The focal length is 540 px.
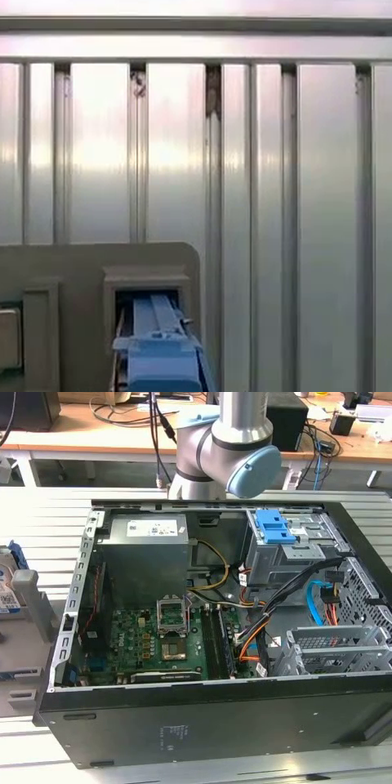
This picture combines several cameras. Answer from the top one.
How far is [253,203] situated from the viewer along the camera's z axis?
0.289 m

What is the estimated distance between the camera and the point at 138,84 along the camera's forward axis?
0.289 metres

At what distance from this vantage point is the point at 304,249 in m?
0.290

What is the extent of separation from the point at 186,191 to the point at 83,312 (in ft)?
0.269

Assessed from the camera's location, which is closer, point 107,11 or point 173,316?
point 173,316

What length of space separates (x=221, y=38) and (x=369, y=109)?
0.089m

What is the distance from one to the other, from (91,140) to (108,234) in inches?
1.99

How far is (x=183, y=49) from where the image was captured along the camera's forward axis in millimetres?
286

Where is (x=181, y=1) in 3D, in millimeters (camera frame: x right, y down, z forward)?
(-8, -102, 286)

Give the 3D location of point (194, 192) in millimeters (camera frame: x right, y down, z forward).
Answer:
(-2, -2, 284)

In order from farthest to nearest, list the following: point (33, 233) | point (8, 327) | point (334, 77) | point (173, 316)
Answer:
point (334, 77)
point (33, 233)
point (8, 327)
point (173, 316)

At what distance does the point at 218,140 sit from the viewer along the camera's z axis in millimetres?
293

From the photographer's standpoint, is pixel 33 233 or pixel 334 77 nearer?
pixel 33 233

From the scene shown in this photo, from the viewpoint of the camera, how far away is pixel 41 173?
0.899 feet

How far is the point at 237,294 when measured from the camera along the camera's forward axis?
0.932ft

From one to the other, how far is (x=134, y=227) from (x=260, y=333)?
0.086 metres

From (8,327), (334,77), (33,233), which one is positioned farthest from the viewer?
(334,77)

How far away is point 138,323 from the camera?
0.184m

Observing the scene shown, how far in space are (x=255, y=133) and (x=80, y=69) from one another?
0.098 metres

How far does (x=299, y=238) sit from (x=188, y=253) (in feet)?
0.199

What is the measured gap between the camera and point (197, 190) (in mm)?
284

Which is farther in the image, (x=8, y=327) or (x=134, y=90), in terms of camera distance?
(x=134, y=90)

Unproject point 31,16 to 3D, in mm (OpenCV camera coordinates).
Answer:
(-86, -94, 276)
